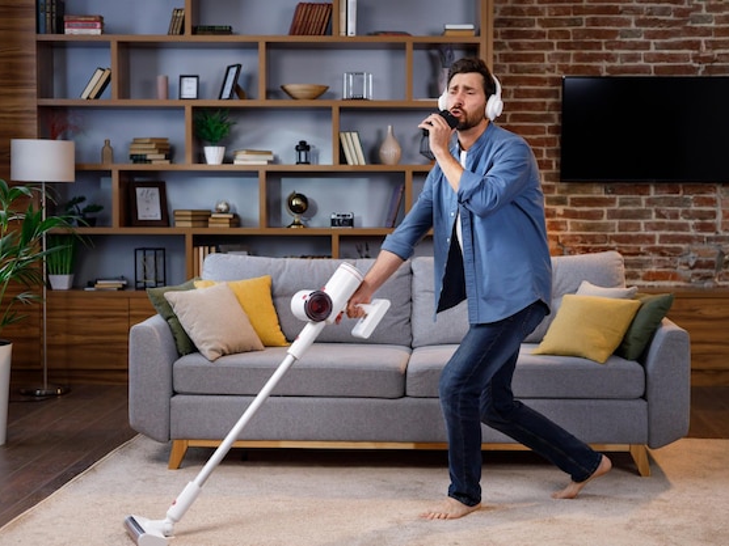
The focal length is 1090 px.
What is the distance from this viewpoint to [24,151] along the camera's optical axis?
19.1 ft

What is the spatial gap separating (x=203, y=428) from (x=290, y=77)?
295cm

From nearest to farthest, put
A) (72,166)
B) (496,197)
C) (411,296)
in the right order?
(496,197) < (411,296) < (72,166)

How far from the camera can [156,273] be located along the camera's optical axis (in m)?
6.51

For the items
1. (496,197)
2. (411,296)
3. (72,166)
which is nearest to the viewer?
(496,197)

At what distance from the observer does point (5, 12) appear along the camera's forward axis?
6161mm

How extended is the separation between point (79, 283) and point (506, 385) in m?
3.71

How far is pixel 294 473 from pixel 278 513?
57 centimetres

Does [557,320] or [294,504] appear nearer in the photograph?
[294,504]

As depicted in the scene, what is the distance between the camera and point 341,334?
4.76 meters

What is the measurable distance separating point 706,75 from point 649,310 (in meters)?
2.88

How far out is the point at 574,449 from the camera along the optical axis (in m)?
3.73

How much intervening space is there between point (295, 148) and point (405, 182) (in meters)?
0.70

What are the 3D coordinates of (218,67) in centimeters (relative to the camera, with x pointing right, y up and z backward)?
(-88, 123, -653)

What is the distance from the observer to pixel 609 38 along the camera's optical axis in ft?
21.5

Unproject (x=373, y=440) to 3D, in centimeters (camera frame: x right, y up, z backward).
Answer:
(3, -64, -418)

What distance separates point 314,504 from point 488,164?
4.26 feet

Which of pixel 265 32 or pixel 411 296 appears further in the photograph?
pixel 265 32

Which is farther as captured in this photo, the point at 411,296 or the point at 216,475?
the point at 411,296

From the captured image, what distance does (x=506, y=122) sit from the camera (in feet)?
21.6

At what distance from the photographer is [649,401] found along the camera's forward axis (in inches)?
162

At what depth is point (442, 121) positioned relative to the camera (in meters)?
3.24

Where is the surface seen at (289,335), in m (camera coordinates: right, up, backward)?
(-0.33, -0.28, -4.76)
